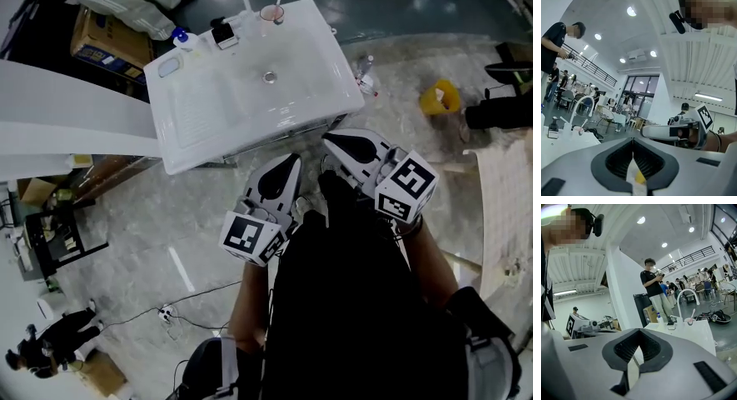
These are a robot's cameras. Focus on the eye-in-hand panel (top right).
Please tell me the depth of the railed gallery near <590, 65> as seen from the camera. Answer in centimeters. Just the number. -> 508.3
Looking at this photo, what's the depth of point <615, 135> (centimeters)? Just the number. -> 195.0
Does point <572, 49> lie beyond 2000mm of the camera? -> Yep.
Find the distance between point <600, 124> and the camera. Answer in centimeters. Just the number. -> 231.0
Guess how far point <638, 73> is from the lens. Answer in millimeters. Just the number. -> 6386
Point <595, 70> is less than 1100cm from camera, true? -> Yep.
